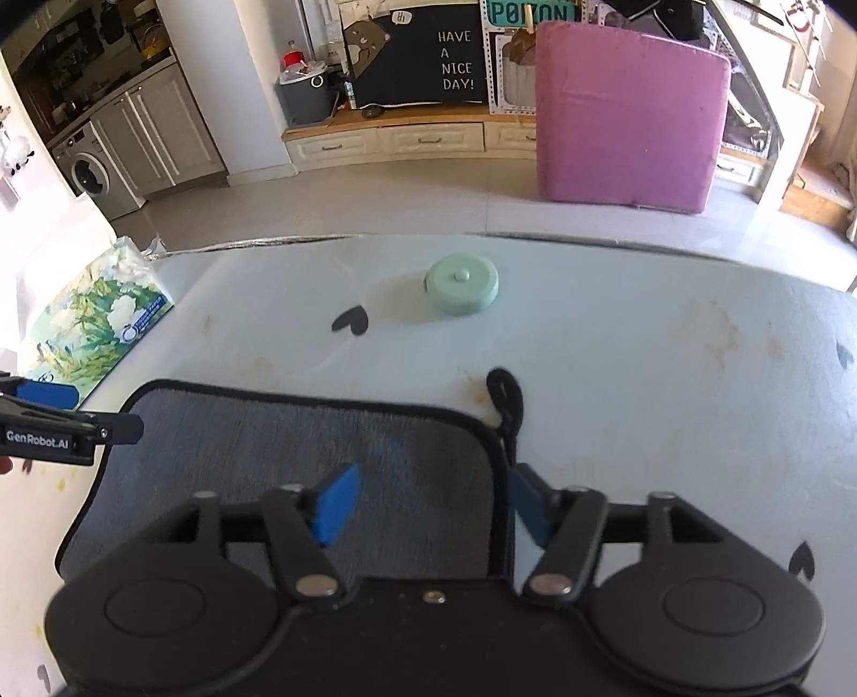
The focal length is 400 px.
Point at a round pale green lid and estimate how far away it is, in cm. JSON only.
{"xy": [462, 284], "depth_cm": 26.7}
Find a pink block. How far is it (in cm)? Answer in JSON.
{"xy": [629, 107], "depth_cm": 106.7}
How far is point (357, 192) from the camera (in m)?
1.620
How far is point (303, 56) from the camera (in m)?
1.469
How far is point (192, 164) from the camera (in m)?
1.790
